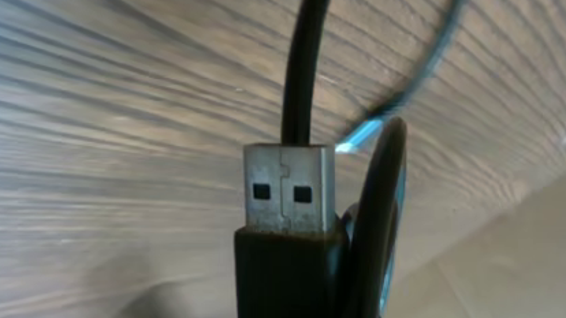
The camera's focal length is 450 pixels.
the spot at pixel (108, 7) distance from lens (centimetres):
10.7
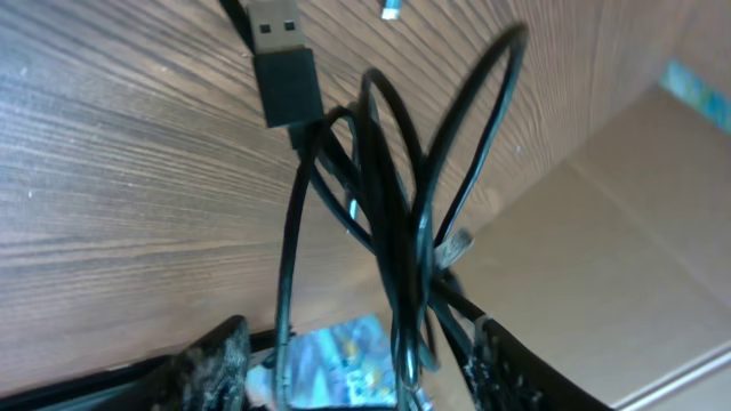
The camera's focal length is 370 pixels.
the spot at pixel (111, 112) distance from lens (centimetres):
17.1
